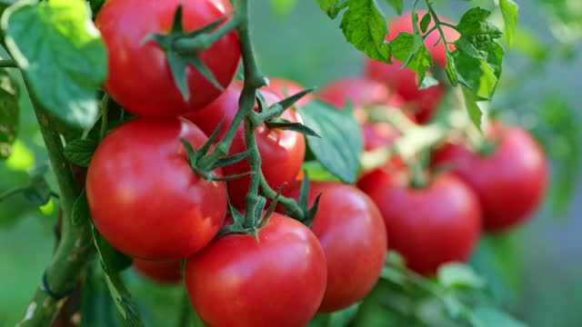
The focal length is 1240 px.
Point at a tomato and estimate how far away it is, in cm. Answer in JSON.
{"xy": [154, 191], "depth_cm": 55.0}
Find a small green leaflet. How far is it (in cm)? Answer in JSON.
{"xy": [334, 139], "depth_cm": 69.5}
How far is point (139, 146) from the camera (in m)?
0.551
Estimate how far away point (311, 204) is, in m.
0.651
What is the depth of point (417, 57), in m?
0.571
